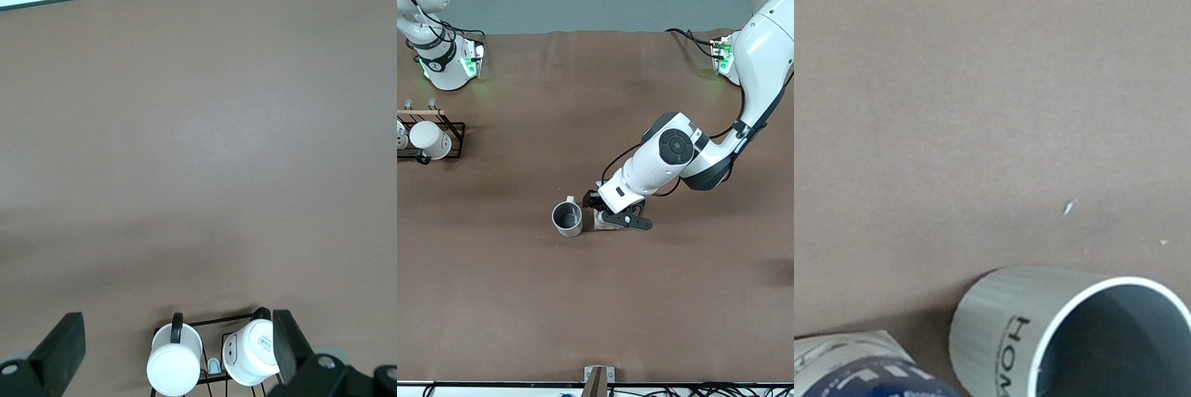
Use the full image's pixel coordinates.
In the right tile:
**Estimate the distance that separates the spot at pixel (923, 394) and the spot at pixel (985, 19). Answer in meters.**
That's roughly 0.232 m.

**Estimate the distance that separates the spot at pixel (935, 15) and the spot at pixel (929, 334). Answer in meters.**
That's roughly 0.156 m.

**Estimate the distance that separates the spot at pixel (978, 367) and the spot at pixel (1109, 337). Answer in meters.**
That's roughly 0.066 m.

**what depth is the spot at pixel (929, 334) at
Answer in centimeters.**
Maybe 30.0 cm.

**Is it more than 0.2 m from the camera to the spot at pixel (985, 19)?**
yes

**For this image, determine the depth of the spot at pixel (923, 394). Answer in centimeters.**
Looks like 12.3 cm.

